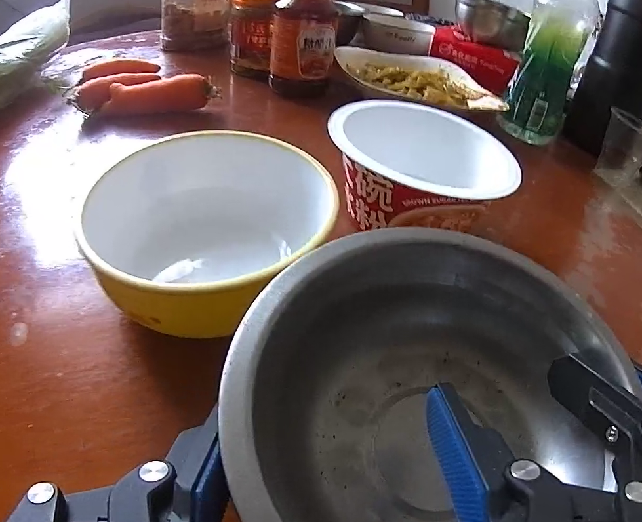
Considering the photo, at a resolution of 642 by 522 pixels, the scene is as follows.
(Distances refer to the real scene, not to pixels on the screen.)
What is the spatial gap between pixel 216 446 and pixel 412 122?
222 mm

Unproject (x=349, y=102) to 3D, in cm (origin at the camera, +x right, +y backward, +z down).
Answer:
(2.6, -37.5, -15.6)

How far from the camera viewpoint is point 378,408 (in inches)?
5.56

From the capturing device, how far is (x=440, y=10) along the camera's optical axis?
109.6 centimetres

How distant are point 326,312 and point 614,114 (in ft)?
1.279

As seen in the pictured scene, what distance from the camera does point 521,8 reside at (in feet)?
2.691

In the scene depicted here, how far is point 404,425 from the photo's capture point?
0.453 feet

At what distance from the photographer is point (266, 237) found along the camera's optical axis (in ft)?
0.663

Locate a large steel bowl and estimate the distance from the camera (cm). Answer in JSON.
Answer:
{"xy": [383, 393], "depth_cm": 14.5}

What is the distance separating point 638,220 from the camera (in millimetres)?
307

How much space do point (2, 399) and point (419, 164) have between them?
27.1 centimetres

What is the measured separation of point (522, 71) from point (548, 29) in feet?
0.185

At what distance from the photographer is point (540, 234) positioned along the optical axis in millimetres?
255

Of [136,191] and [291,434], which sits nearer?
[291,434]

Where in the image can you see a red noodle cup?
(425, 170)

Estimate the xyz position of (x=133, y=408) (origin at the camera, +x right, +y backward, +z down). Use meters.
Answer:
(-0.074, -0.138, 0.056)

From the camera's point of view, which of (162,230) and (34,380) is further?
(162,230)

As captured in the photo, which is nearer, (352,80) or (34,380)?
(34,380)

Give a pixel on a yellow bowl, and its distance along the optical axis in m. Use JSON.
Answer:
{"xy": [208, 224], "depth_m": 0.203}

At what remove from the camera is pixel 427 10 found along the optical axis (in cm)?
114.0
